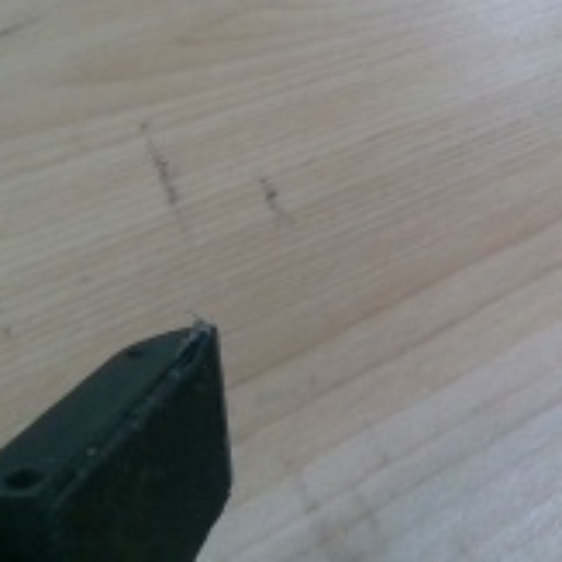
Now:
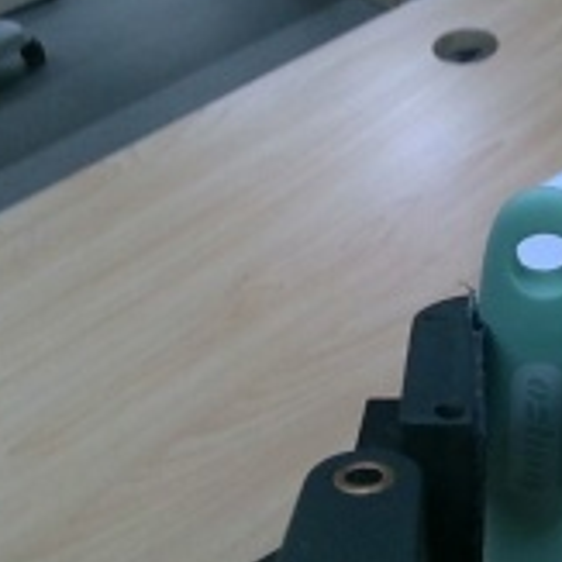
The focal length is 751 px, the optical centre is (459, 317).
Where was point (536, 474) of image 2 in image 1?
moved
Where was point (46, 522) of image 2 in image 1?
[142, 37]
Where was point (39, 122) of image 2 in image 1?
out of view
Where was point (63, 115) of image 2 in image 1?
out of view
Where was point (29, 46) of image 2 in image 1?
out of view
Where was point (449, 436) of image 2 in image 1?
on the gripper
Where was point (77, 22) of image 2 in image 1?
out of view
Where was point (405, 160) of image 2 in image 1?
out of view
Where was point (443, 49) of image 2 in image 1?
out of view
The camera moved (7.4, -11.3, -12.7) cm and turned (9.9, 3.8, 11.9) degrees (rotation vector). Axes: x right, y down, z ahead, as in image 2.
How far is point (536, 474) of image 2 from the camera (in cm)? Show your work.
In image 1: it moved, so can't triangulate
Estimated depth ~ 11.6 cm
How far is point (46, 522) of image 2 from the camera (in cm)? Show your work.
In image 1: (142, 37)
Lens distortion: small
Without the rotation = (142, 37) rotated by (-9.9, -3.8, -11.9) degrees = (58, 244)
Parallax in y = 244 - 522 = -278 px
Pixels from centre = 244 - 317 = -73 px
Depth = (focal length * move down - pixels from centre * move ahead) / parallax = (751 * (-11.3) - (-73) * (-12.7)) / (-278) = (-8486.3 - 927.1) / (-278) = -9413.4 / (-278) = 33.9 cm
